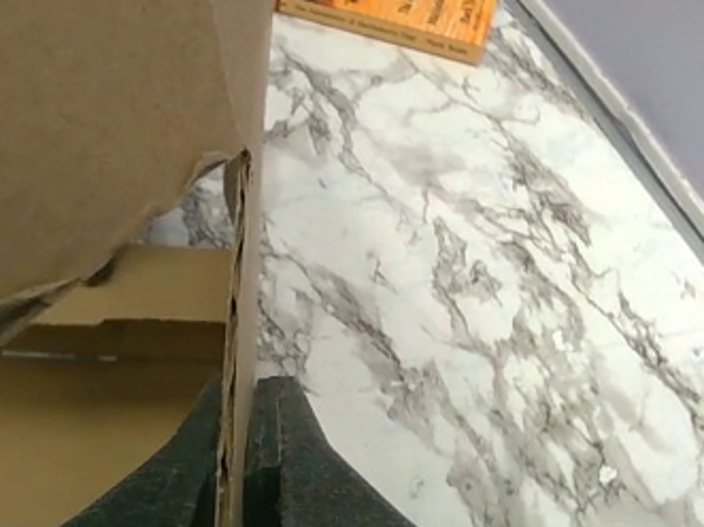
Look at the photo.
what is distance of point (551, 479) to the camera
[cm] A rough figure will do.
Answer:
43 cm.
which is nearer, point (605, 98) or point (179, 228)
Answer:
Point (179, 228).
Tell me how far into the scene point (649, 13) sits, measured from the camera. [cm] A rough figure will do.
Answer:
65 cm.
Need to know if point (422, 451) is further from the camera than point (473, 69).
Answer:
No.
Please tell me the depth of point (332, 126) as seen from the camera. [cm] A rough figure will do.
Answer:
60 cm.
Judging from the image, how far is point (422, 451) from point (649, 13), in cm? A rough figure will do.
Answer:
40 cm.
